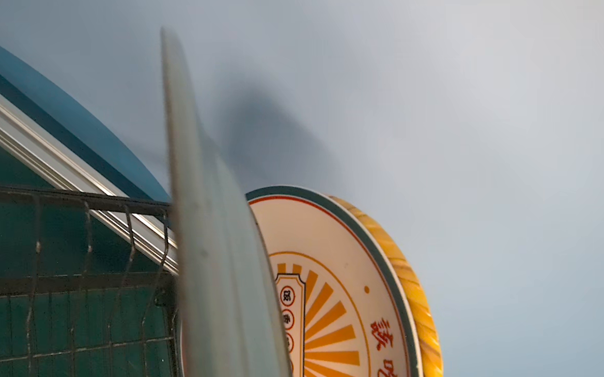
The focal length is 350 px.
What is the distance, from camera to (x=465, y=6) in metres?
0.216

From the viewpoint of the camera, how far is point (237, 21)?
25.7 centimetres

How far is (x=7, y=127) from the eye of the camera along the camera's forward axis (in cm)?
32.7

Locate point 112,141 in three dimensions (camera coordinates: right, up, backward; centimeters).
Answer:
(-20.6, 4.5, -37.0)

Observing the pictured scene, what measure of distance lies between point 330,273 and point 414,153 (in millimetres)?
147

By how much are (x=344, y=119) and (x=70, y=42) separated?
0.818ft

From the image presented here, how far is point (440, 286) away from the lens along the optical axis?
0.352 metres

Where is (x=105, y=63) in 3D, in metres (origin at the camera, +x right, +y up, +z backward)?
(-0.176, 0.101, -0.314)

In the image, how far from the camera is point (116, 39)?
295mm

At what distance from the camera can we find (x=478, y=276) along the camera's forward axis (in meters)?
0.331

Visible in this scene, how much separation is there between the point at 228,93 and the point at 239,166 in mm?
66

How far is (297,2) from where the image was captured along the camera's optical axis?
239mm

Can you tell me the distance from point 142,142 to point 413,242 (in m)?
0.284

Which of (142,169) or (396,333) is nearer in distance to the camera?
(396,333)

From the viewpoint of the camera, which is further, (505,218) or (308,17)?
(505,218)

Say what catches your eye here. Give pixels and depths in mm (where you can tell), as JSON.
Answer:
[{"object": "pale grey-green plate", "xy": [228, 335]}, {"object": "orange woven-look plate", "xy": [423, 335], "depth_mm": 129}, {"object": "white sunburst plate", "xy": [341, 335], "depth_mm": 154}]

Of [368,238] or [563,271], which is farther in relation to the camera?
[563,271]

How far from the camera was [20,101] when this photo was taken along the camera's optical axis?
0.364 metres
